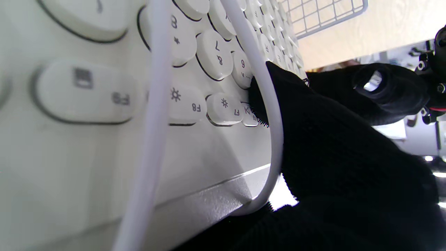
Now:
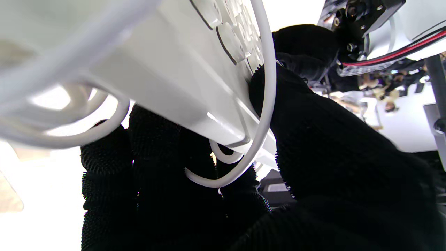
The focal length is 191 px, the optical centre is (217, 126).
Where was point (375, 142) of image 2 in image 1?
on the gripper
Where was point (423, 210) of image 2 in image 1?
on the gripper
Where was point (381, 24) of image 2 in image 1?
out of view
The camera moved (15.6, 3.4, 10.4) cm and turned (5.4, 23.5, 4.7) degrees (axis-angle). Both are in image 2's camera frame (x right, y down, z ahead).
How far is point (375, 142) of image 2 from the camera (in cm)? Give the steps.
Match in image 1: it moves with the camera, so can't triangulate
Depth by eye ≈ 5.5 cm
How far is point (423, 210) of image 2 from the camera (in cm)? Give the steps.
Match in image 1: it moves with the camera, so can't triangulate
Depth by eye ≈ 4.8 cm
